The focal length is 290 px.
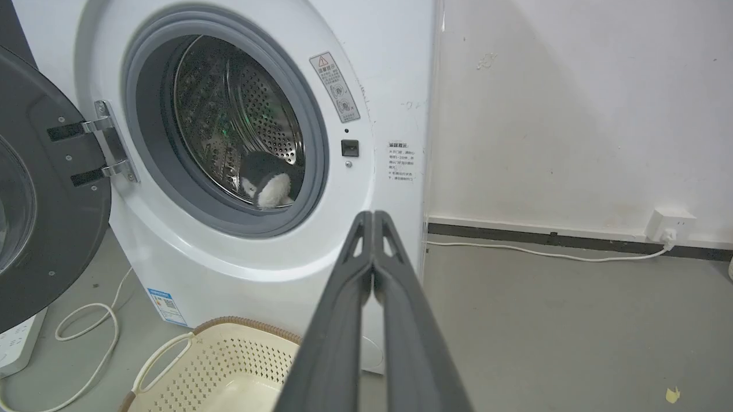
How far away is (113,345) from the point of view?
66.9cm

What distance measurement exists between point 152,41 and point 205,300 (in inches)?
18.89

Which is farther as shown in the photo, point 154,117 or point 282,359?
point 282,359

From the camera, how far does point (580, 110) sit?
727mm

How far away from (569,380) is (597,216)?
0.511m

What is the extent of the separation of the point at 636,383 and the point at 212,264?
867mm

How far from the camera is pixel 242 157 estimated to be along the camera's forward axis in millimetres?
597

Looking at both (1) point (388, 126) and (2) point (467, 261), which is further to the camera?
(2) point (467, 261)

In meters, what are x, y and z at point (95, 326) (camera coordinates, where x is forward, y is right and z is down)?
(0.721, -0.723, 0.322)

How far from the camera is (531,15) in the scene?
665 millimetres

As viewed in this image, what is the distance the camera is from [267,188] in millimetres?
548

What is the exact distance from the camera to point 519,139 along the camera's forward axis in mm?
796

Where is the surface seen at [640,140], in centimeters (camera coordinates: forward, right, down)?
(72.3, 72.8, -17.3)

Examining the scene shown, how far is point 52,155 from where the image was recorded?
39.5 centimetres

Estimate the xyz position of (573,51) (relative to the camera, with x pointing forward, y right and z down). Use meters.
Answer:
(0.674, 0.510, -0.382)

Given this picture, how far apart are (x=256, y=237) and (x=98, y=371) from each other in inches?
21.25

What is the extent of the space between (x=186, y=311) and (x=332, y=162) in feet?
1.754

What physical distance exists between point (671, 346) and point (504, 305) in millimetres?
357

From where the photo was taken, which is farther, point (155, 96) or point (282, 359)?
point (282, 359)

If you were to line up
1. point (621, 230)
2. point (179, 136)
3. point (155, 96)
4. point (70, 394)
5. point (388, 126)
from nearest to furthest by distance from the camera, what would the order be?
1. point (388, 126)
2. point (155, 96)
3. point (179, 136)
4. point (70, 394)
5. point (621, 230)

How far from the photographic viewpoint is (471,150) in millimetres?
850

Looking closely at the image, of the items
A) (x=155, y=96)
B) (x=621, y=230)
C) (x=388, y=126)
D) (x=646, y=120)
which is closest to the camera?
(x=388, y=126)

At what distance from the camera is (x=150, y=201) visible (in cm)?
51.7
